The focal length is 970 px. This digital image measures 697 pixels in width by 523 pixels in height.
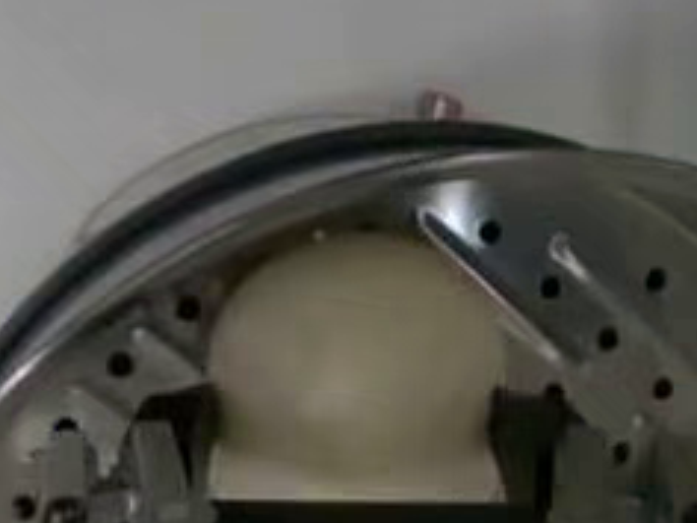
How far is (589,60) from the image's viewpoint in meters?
0.427

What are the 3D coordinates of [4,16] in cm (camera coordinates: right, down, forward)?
(-13.4, -9.6, 36.5)

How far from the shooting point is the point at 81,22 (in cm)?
37.3

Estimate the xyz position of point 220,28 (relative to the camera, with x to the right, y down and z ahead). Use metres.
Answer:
(-0.053, -0.095, 0.386)

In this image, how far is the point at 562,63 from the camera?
42.4 centimetres

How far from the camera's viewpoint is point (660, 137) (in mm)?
441

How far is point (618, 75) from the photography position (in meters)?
0.432

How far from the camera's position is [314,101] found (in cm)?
40.2

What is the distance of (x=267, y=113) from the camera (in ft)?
1.305

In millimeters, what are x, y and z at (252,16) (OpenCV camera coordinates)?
(-40, -101, 389)

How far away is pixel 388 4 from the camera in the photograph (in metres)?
0.401

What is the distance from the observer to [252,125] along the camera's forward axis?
0.397 m
